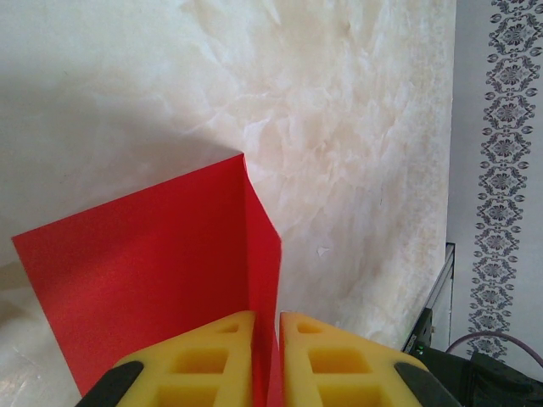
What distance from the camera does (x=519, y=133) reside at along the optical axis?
552 millimetres

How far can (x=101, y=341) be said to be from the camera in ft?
0.367

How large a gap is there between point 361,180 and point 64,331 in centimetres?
22.8

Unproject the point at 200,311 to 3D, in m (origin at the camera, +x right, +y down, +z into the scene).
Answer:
(-0.028, 0.046, 0.145)

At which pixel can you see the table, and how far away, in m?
[365,127], 0.268 m

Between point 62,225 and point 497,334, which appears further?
point 497,334

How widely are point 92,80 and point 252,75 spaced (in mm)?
77

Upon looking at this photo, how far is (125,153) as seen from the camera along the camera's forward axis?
0.370 ft

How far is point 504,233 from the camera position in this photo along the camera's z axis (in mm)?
609

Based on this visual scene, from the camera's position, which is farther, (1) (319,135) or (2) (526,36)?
(2) (526,36)

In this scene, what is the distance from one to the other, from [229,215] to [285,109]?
2.74 inches

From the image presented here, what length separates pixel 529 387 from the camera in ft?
1.148

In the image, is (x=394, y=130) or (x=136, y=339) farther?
(x=394, y=130)

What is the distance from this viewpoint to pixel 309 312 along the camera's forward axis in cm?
22.5

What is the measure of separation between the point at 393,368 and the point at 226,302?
10.4 centimetres

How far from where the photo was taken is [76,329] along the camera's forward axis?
0.105 m

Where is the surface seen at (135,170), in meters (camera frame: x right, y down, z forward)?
(-0.046, -0.013, 0.116)

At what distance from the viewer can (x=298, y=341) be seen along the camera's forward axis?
0.073 m
